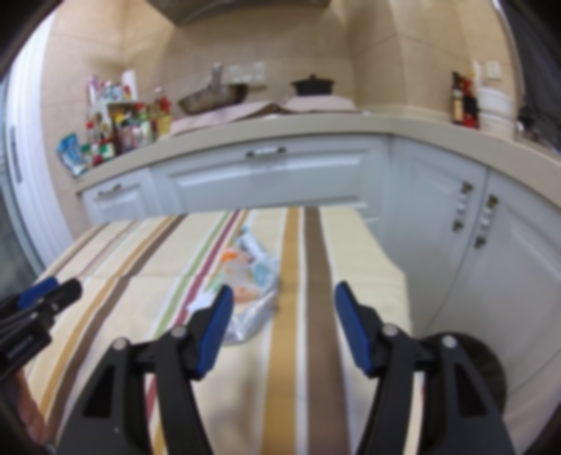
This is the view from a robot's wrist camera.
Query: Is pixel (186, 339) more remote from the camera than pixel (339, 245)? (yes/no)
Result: no
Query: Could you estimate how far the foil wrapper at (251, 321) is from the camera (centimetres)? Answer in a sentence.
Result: Seen from the camera, the foil wrapper at (251, 321) lies at a depth of 17.8 centimeters.
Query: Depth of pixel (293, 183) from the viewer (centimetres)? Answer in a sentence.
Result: Seen from the camera, pixel (293, 183) lies at a depth of 65.4 centimeters.
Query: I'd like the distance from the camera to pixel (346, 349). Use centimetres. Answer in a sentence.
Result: Seen from the camera, pixel (346, 349) lies at a depth of 15.9 centimeters.
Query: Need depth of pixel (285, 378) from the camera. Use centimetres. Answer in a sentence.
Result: Pixel (285, 378) has a depth from the camera of 14.3 centimeters.
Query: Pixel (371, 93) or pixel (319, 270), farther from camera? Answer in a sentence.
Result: Measured from the camera, the farther of pixel (371, 93) and pixel (319, 270) is pixel (371, 93).
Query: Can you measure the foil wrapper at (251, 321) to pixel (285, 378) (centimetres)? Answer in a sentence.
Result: In the real scene, the foil wrapper at (251, 321) and pixel (285, 378) are separated by 6.0 centimeters, point to point.
